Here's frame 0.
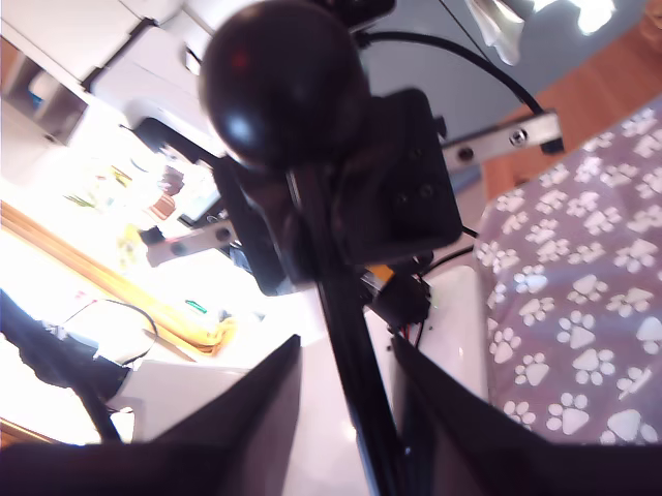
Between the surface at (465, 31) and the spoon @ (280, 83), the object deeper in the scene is the surface at (465, 31).
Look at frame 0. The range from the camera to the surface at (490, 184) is sixty-three centimetres.
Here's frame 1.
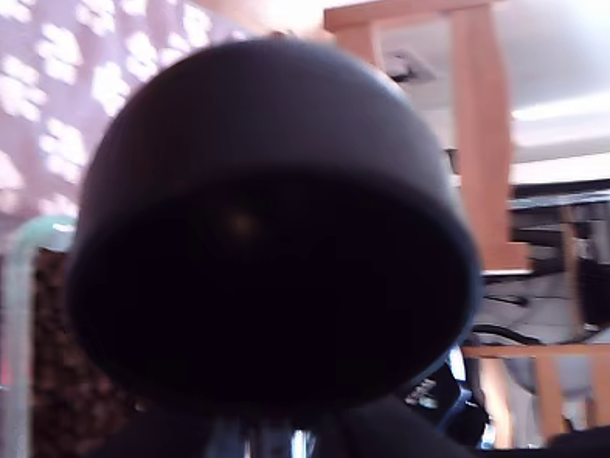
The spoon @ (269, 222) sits ten centimetres from the camera.
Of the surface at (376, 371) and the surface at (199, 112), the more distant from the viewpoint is the surface at (376, 371).
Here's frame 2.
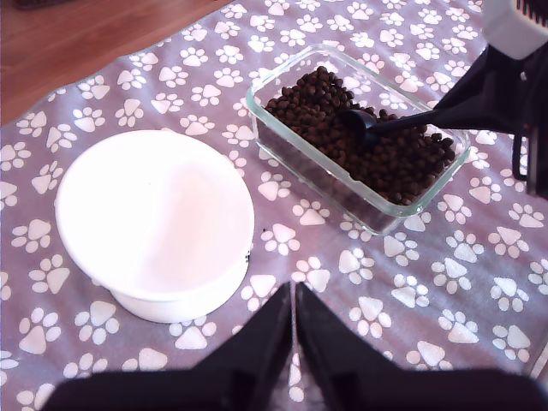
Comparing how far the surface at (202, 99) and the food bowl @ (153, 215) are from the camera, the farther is the surface at (202, 99).
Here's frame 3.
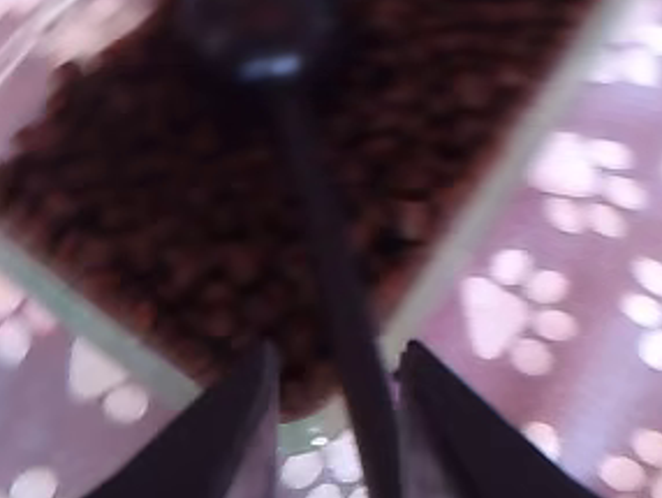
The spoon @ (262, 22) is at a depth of twenty-five centimetres.
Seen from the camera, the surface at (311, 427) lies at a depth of twenty-three centimetres.
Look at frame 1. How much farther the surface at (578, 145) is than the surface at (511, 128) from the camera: one hundred sixty-six centimetres.
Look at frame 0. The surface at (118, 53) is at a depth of forty-two centimetres.
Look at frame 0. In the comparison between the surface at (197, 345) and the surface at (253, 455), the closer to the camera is the surface at (253, 455).
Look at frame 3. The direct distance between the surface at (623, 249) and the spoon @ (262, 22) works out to twelve centimetres.
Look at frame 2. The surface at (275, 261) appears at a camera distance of thirty-three centimetres.
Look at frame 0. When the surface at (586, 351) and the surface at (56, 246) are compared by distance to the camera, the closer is the surface at (586, 351).
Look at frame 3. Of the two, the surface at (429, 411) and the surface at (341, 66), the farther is the surface at (341, 66).
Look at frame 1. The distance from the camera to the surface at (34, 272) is thirty centimetres.
